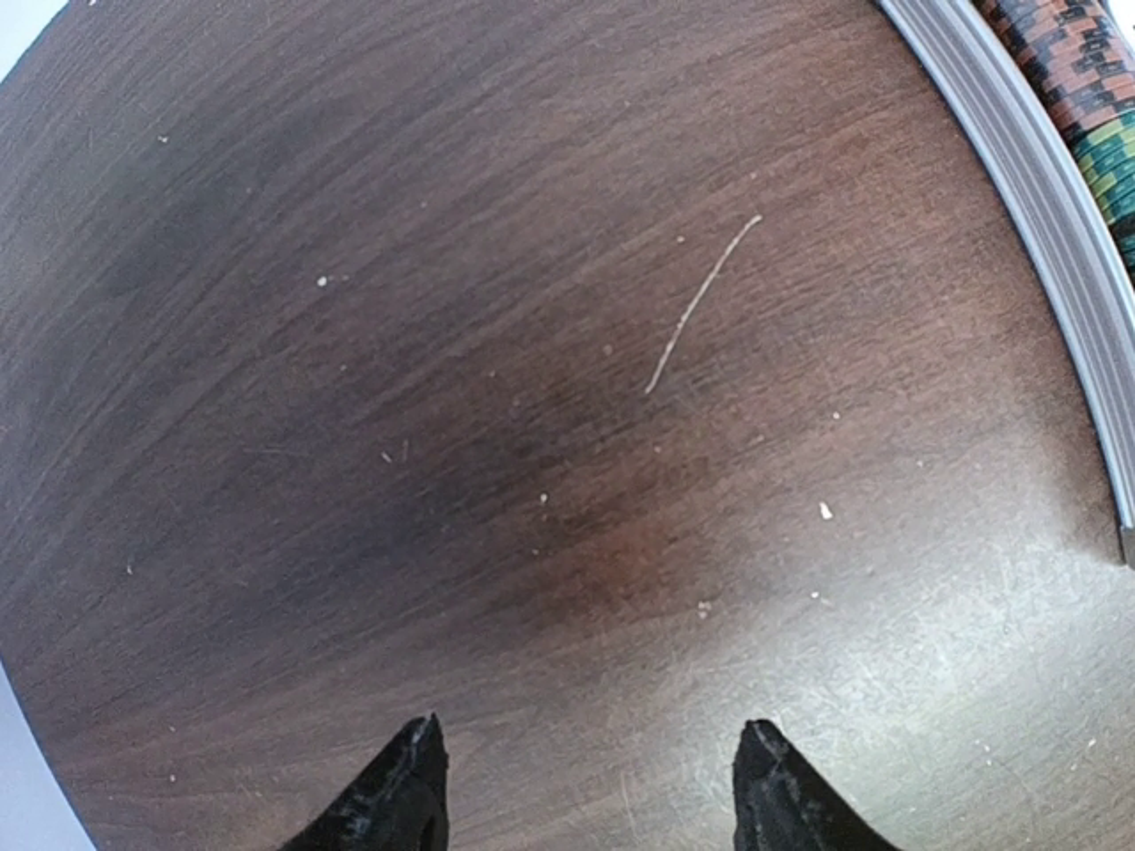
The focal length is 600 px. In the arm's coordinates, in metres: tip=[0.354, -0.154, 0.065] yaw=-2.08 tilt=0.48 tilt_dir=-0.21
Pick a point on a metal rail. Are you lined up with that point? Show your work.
Metal rail: pixel (1034, 172)
Where the gripper would land: (622, 654)
Offset right in the picture: about 0.111 m
Offset up in the picture: about 0.124 m
Picture right, in the arm's axes = (cos(yaw), sin(yaw)) = (cos(-2.08), sin(-2.08)) = (-0.487, -0.873)
Picture up, in the arm's axes = (-sin(yaw), cos(yaw)) = (0.873, -0.487)
Move = offset right * picture right + offset up * picture up = 0.111 * (-0.487, -0.873) + 0.124 * (0.873, -0.487) = (0.054, -0.157) m
New position = tip + move = (0.354, -0.154) + (0.054, -0.157) = (0.408, -0.311) m
Distance to move = sqrt(0.054^2 + (-0.157)^2) = 0.166 m
Lined up (within 0.02 m)? 0.166 >= 0.02, so no
